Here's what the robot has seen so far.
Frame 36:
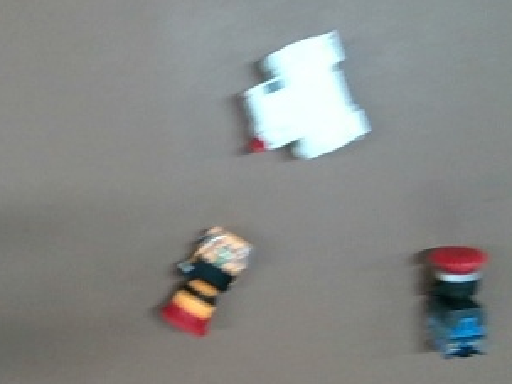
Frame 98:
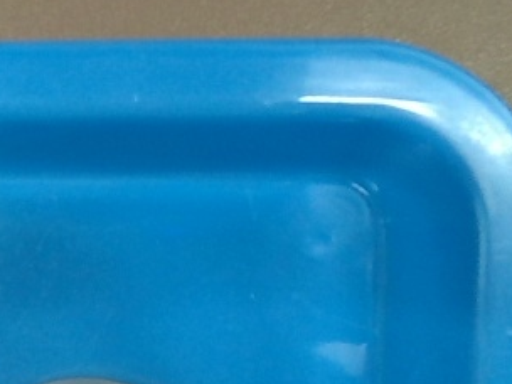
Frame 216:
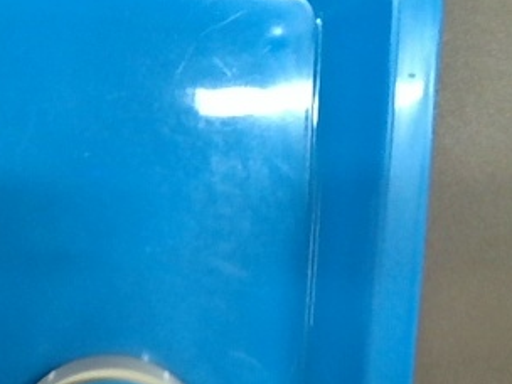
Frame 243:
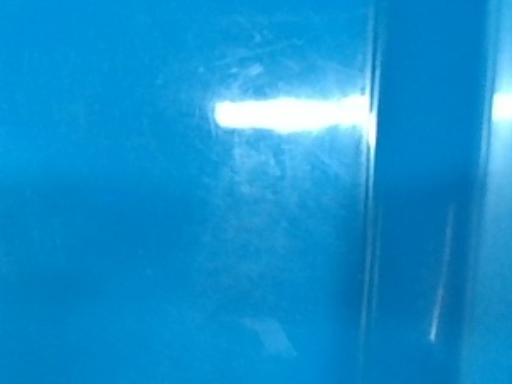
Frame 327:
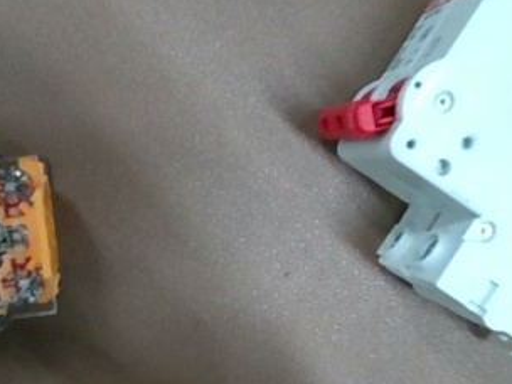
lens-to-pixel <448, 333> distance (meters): 0.170
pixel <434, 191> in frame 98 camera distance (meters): 0.132
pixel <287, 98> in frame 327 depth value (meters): 0.160
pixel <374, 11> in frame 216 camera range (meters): 0.188
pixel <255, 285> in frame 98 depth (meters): 0.150
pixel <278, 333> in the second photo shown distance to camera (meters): 0.150
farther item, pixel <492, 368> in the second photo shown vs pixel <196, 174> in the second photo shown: pixel <196, 174> in the second photo shown
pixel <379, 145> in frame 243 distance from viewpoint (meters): 0.157
